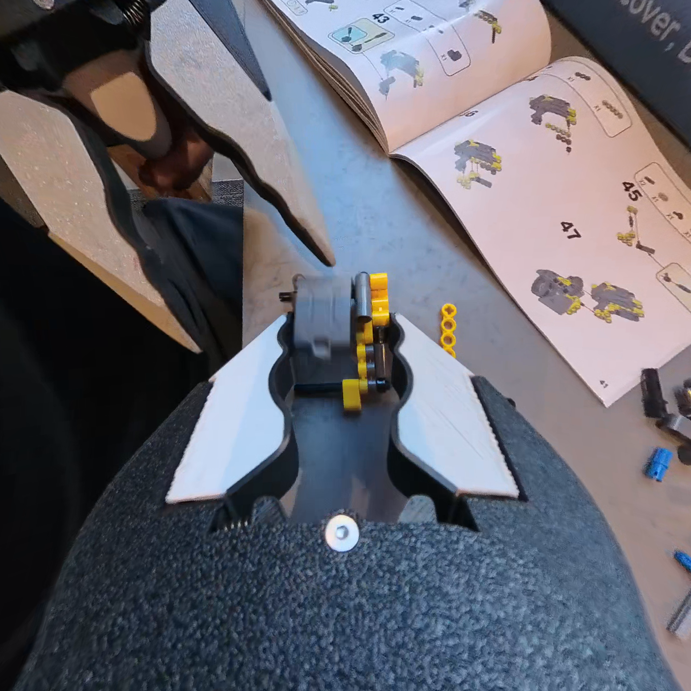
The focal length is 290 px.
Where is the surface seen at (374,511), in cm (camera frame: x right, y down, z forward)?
(1.3, 7.6, 13.6)

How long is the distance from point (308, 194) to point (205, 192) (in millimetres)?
1006

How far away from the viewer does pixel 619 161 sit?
0.168 m

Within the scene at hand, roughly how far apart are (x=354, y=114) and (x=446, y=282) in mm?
128

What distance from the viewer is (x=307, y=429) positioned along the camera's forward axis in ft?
0.475

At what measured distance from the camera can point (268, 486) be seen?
0.223 ft

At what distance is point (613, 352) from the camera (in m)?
0.150

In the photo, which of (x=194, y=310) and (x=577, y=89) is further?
(x=194, y=310)

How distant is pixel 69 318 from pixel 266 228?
11.9 centimetres

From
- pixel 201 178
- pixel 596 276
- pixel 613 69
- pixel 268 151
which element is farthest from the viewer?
pixel 201 178

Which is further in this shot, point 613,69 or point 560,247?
point 613,69

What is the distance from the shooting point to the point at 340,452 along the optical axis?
0.142 metres

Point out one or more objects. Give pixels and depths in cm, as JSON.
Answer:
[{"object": "blocky grey-yellow brick assembly", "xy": [332, 322], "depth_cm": 12.6}]

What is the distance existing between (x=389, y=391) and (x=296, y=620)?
4.38 inches

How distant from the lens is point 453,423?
79 millimetres

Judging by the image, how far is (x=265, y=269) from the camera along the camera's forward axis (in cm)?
16.5

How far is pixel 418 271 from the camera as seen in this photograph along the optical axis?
16.3 centimetres

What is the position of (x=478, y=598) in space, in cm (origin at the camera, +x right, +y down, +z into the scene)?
(2.0, 3.8, 4.4)
